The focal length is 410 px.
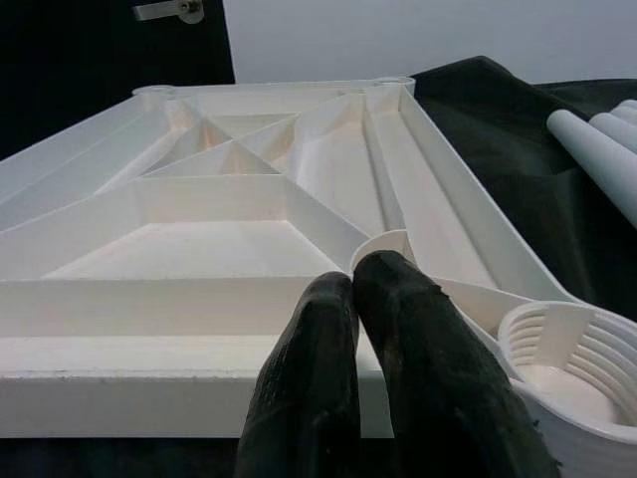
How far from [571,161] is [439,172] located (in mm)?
141

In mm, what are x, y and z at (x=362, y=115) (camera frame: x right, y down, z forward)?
(43, -141, 454)

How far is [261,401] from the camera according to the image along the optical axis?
63 mm

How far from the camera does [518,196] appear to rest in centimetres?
28.1

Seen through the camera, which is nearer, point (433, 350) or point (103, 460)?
point (433, 350)

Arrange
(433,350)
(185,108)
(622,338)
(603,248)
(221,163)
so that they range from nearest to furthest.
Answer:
1. (433,350)
2. (622,338)
3. (603,248)
4. (221,163)
5. (185,108)

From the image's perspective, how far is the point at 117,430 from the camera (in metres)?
0.139

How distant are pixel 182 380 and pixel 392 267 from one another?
7.8 cm

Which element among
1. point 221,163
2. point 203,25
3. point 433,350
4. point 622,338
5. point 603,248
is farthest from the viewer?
point 203,25

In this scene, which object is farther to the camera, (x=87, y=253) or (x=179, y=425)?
(x=87, y=253)

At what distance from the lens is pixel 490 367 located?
62mm

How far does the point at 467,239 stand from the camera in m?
0.226

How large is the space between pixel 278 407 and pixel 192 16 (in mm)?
851

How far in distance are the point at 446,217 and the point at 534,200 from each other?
0.241 ft

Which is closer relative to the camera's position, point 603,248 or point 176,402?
point 176,402

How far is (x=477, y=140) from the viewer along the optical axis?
1.308ft

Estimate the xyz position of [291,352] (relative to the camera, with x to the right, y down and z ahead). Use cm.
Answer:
(-0.5, 1.8, 6.6)

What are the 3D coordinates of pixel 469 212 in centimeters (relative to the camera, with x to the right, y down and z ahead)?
(8.3, -1.6, 23.3)

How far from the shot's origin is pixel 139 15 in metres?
0.752

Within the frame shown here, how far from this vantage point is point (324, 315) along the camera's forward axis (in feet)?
0.238

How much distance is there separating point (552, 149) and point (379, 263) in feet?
1.163

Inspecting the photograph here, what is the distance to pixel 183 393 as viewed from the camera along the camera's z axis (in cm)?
12.7

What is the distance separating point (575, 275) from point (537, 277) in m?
0.064
